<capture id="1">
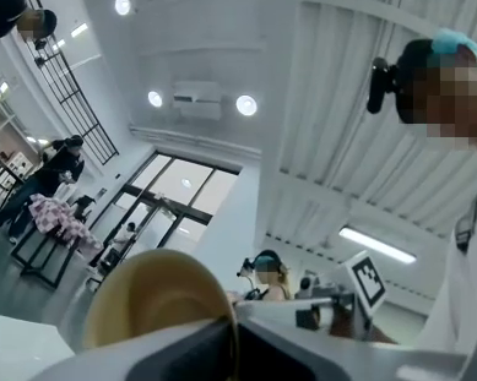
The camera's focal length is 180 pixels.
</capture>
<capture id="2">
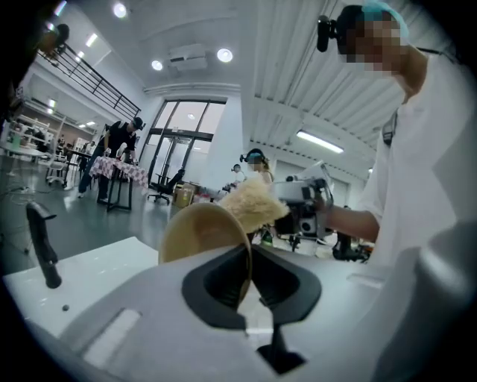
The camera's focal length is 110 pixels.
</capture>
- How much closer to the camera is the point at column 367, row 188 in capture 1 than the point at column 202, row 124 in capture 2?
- 2.12 metres
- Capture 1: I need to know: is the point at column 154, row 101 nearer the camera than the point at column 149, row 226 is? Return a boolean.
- false
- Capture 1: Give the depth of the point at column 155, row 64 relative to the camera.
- 5.01 metres
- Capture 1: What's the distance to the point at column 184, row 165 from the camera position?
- 6.09 metres
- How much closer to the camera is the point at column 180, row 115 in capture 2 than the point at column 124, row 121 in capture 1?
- 1.89 metres
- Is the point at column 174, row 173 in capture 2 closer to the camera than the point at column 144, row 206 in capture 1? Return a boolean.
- true
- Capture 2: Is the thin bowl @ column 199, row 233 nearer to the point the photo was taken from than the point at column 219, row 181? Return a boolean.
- true
